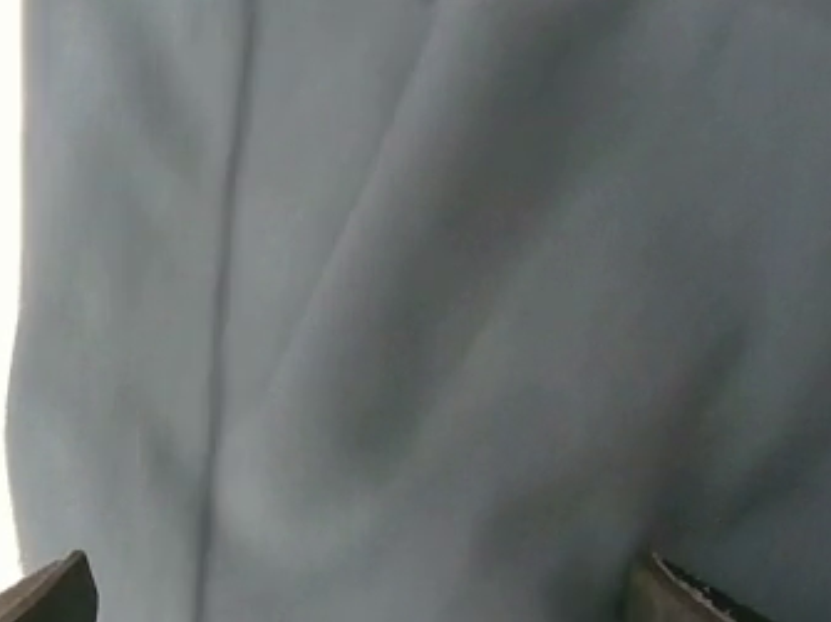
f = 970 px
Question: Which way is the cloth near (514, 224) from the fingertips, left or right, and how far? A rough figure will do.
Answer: 27 millimetres right.

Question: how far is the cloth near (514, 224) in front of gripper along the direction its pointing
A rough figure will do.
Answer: 56 millimetres.

